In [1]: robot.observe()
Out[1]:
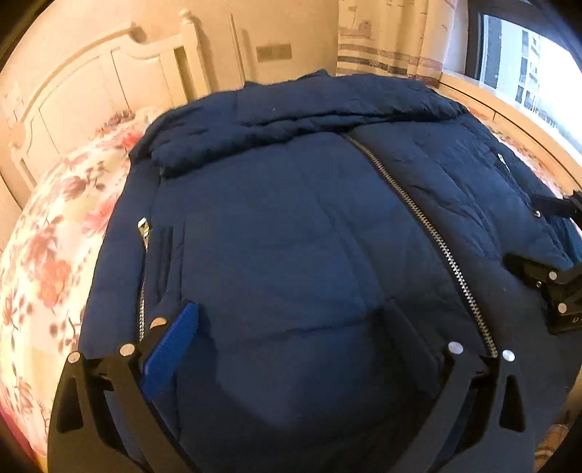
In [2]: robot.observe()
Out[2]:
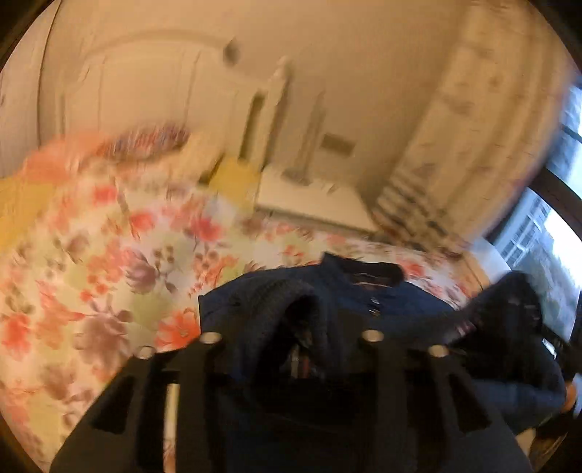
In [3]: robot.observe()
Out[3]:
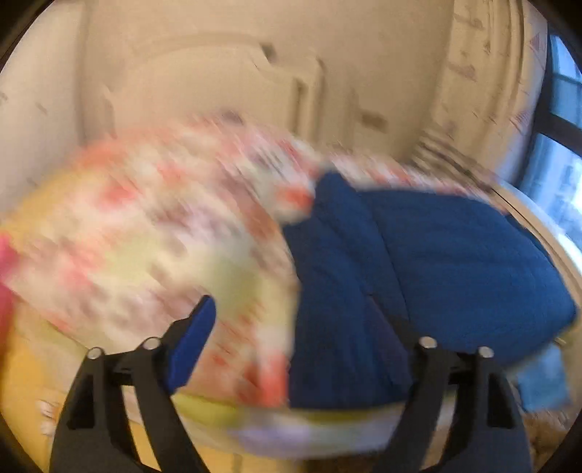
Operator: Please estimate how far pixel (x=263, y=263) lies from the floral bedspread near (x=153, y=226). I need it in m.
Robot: 0.127
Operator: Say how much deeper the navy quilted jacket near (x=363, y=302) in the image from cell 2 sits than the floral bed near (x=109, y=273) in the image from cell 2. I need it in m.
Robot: 0.146
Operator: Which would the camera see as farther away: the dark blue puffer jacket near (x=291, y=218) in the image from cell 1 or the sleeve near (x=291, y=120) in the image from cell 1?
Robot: sleeve
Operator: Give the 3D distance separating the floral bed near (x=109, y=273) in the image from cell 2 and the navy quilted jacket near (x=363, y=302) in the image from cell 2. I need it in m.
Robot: 0.410
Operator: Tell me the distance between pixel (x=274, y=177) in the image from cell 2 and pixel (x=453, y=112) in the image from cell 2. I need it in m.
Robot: 0.908
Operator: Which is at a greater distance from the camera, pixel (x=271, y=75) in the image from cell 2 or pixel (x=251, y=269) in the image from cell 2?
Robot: pixel (x=271, y=75) in the image from cell 2
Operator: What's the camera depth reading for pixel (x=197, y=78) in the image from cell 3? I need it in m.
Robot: 0.975
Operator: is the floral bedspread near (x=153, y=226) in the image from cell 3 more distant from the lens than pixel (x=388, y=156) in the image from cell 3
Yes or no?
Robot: no
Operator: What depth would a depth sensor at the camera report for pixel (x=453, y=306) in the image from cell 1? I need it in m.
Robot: 0.090
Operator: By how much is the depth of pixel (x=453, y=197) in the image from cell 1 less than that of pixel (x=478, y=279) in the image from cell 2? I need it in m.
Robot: 0.411
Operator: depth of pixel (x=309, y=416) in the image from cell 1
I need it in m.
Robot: 0.072
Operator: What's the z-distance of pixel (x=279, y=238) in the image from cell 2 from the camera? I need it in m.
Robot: 0.471
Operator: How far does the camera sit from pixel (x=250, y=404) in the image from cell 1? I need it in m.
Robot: 0.076
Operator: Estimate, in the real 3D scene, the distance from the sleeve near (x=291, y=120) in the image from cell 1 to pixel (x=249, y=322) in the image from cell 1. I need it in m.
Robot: 0.194
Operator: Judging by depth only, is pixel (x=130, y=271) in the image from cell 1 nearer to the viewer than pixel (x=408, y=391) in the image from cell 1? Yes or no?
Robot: no
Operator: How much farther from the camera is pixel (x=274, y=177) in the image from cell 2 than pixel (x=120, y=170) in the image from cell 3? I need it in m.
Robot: 0.752
